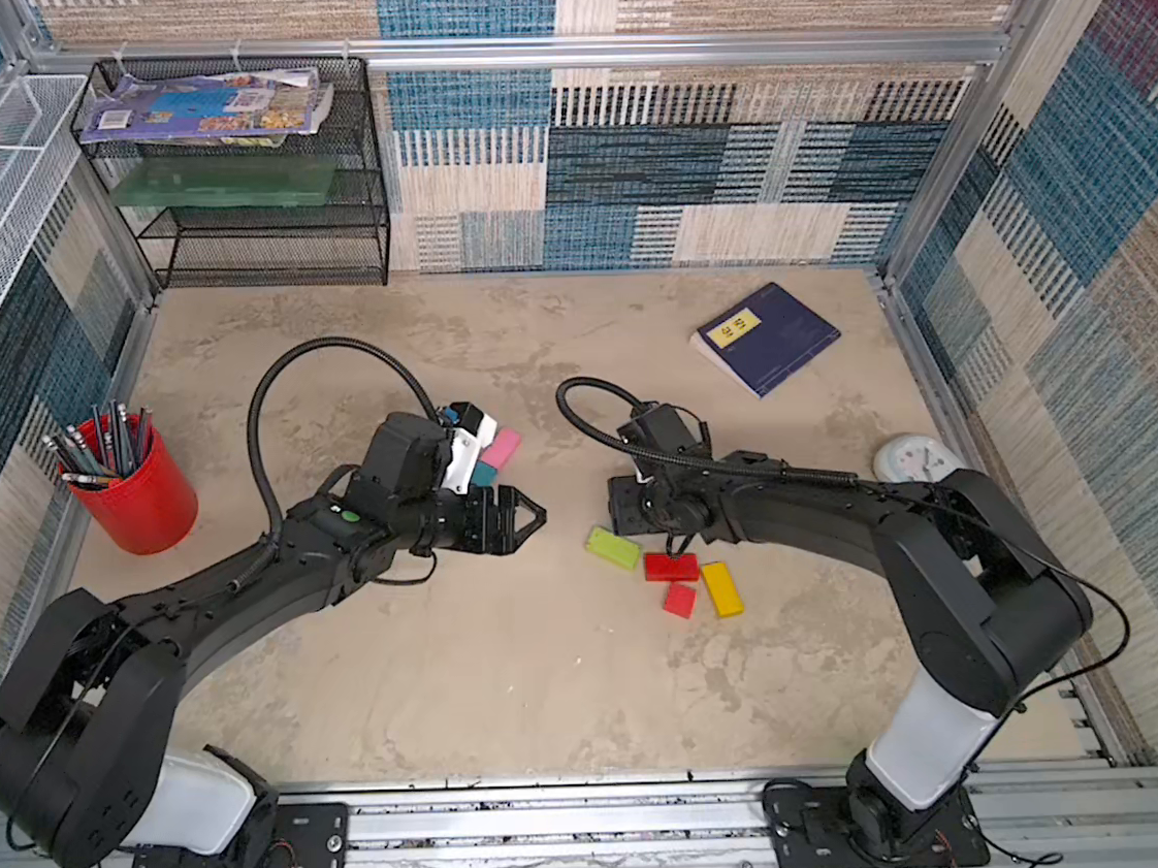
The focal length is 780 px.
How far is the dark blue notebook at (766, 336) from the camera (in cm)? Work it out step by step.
Edge pixels: (738, 301), (795, 372)
Actual span ≈ 13.3 cm
Span in pixels = √((795 − 738)² + (372 − 301)²) = 91 px
Depth = focal length × actual span ÷ span in pixels = 780 × 13.3 ÷ 91 = 114.0 cm
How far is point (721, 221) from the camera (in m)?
1.212
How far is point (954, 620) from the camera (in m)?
0.477
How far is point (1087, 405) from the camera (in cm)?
88.4
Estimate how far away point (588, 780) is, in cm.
80.5
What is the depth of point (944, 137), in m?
1.086
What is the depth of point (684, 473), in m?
0.761
